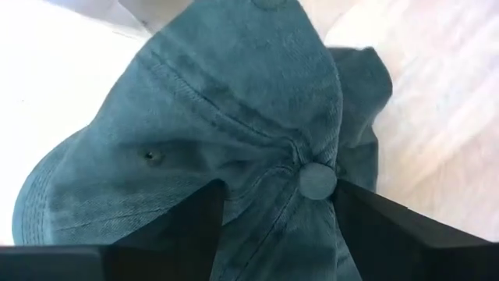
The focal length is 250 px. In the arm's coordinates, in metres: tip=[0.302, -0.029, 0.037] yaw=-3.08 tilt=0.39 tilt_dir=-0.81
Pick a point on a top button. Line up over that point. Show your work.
Top button: at (317, 179)
Where the gripper would land: (274, 187)
Offset right in the picture ≈ 0.017 m
Offset up in the picture ≈ 0.005 m
Picture right, in the arm's axes = (cos(yaw), sin(yaw)) = (cos(-3.08), sin(-3.08)) = (-0.998, -0.062)
Picture up, in the arm's axes = (-sin(yaw), cos(yaw)) = (0.062, -0.998)
Move = offset right × picture right + offset up × picture up = 0.017 × (-0.998, -0.062) + 0.005 × (0.062, -0.998) = (-0.017, -0.006) m
Goal = tip + move = (0.302, -0.029) + (-0.017, -0.006) = (0.285, -0.035) m
Distance to move = √((-0.017)² + (-0.006)²) = 0.018 m
Lined up before moving (within 0.02 m)? 0.018 < 0.02, so yes
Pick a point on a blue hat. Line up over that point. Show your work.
Blue hat: at (239, 105)
Where the gripper would land: (274, 187)
Offset right in the picture ≈ -0.013 m
Offset up in the picture ≈ 0.035 m
Picture right, in the arm's axes = (cos(yaw), sin(yaw)) = (cos(-3.08), sin(-3.08)) = (-0.998, -0.062)
Picture up, in the arm's axes = (-sin(yaw), cos(yaw)) = (0.062, -0.998)
Move = offset right × picture right + offset up × picture up = -0.013 × (-0.998, -0.062) + 0.035 × (0.062, -0.998) = (0.015, -0.034) m
Goal = tip + move = (0.302, -0.029) + (0.015, -0.034) = (0.317, -0.063) m
Distance to move = √(0.015² + (-0.034)²) = 0.037 m
Lined up before moving (within 0.02 m)? 0.037 ≥ 0.02, so no
